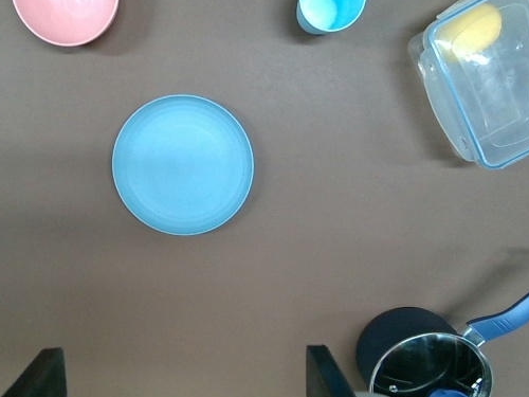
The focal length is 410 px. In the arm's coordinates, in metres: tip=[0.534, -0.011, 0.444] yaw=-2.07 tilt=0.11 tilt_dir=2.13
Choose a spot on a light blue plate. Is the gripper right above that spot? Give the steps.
Light blue plate: pixel (182, 164)
Spot straight below the gripper: (220, 179)
Offset right in the picture ≈ -0.055 m
Offset up in the picture ≈ 0.021 m
Picture right, in the arm's axes = (cos(yaw), sin(yaw)) = (cos(-2.07), sin(-2.07)) = (-0.479, -0.878)
Picture up, in the arm's axes = (-sin(yaw), cos(yaw)) = (0.878, -0.479)
Move = offset right × picture right + offset up × picture up = -0.055 × (-0.479, -0.878) + 0.021 × (0.878, -0.479) = (0.045, 0.038) m
Goal = tip + move = (0.534, -0.011) + (0.045, 0.038) = (0.579, 0.027) m
Distance to move = √(0.045² + 0.038²) = 0.059 m
Lined up (within 0.02 m)? 0.059 ≥ 0.02, so no
